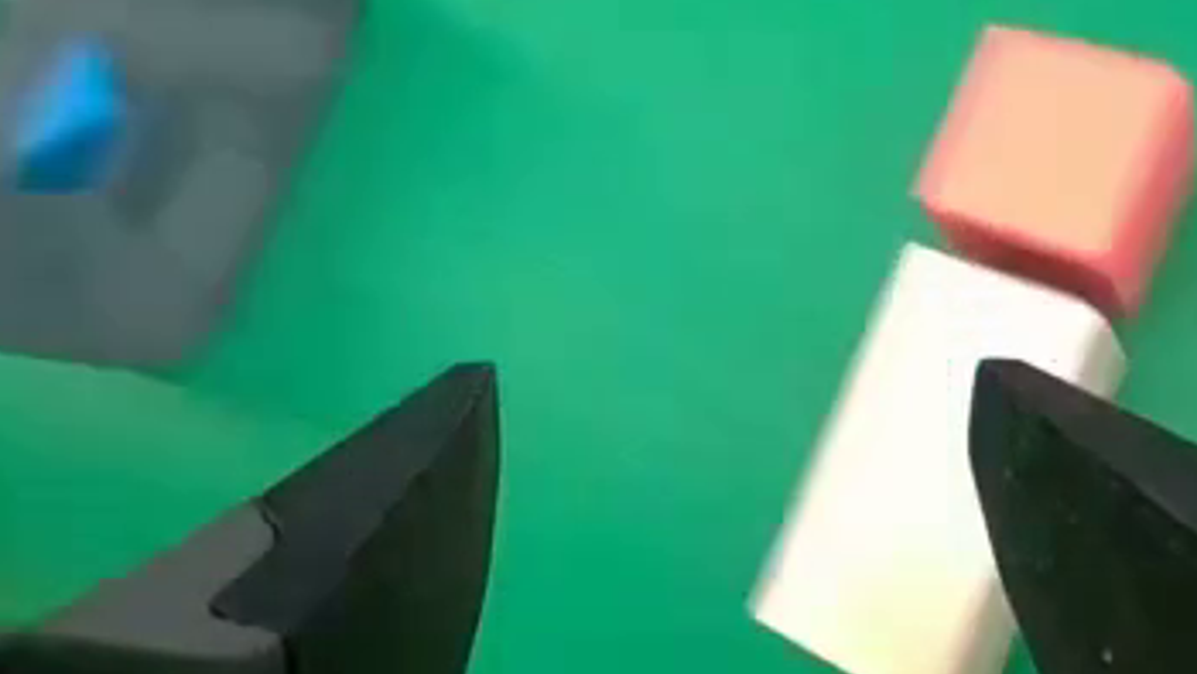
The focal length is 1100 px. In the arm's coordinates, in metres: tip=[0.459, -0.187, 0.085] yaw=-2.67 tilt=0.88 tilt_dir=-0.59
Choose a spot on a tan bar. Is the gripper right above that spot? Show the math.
Tan bar: at (928, 490)
Spot straight below the gripper: (902, 476)
Gap right in the picture ≈ 0.003 m
Gap up in the picture ≈ -0.003 m
Picture right, in the arm's axes = (cos(yaw), sin(yaw)) = (cos(-2.67), sin(-2.67)) = (-0.891, -0.454)
Picture up, in the arm's axes = (-sin(yaw), cos(yaw)) = (0.454, -0.891)
Move = gap right × picture right + gap up × picture up = 0.003 × (-0.891, -0.454) + (-0.003) × (0.454, -0.891) = (-0.004, 0.001) m
Goal = tip + move = (0.459, -0.187) + (-0.004, 0.001) = (0.455, -0.186) m
Length of the move = √((-0.004)² + 0.001²) = 0.004 m
Lined up (within 0.02 m)? 0.004 < 0.02, so yes
